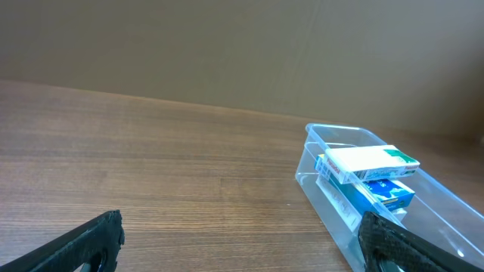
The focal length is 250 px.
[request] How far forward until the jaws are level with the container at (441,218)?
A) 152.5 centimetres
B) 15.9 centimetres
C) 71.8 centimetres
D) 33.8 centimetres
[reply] B
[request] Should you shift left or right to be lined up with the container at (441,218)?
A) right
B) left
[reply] A
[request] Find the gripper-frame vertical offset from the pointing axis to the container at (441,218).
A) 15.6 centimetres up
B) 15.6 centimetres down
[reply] B
